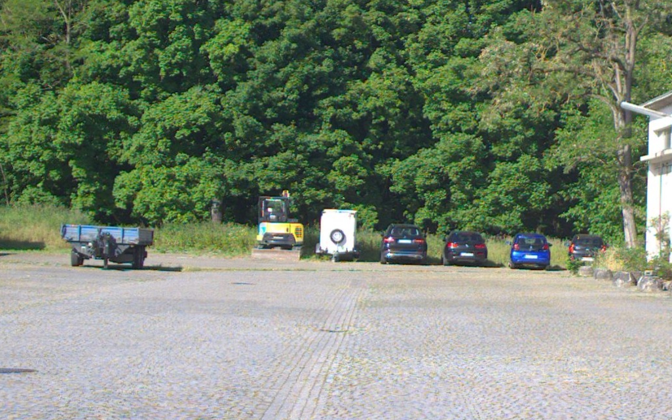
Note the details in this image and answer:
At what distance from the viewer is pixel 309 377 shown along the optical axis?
23.6m

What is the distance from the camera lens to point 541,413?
18962mm

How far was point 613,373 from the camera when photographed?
78.6ft

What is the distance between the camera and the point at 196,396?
20.1 metres

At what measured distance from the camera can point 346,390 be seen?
21716mm

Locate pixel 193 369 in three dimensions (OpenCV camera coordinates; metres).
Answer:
(-1.51, 1.68, 23.84)

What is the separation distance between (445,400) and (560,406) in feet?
3.82

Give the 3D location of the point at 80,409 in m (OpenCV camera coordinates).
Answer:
(-2.06, 1.60, 18.11)

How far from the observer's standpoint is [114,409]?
18363 mm

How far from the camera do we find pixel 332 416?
18674 mm

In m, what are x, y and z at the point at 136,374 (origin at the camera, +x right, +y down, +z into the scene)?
(-2.00, 1.64, 22.53)

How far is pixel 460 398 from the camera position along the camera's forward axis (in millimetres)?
20552

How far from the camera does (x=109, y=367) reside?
23.4 meters

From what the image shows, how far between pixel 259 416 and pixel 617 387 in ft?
15.4
